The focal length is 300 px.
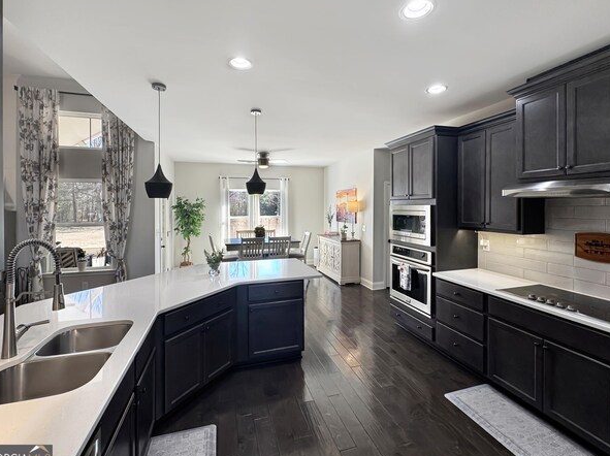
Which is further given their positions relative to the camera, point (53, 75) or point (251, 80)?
point (53, 75)

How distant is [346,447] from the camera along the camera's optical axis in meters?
2.03

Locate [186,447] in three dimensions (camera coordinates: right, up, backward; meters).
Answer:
(-0.78, -1.45, -2.03)

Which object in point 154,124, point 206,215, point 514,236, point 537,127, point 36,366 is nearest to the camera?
point 36,366

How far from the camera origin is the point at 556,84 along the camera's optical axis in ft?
7.23

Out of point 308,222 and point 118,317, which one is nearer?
point 118,317

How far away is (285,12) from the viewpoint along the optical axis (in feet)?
5.62

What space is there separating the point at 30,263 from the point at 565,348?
588 centimetres

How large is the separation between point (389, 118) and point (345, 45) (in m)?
1.81

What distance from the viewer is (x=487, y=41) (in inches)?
78.4

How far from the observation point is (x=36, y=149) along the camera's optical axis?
4.13m

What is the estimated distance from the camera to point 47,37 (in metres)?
1.99

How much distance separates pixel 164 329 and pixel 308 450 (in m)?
1.26

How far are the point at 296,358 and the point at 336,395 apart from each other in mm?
700

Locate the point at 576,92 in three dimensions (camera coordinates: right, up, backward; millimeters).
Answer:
(1927, 964, -2093)

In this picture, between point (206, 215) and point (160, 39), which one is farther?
point (206, 215)

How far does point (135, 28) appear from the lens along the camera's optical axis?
188 centimetres

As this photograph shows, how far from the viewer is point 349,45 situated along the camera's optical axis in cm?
206

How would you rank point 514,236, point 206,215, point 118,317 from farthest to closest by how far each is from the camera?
point 206,215, point 514,236, point 118,317

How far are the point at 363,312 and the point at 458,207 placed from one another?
83.8 inches

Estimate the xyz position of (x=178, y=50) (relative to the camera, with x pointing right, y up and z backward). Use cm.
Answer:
(-90, 127, -214)

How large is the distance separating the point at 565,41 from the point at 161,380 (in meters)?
3.60

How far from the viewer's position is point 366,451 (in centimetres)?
199
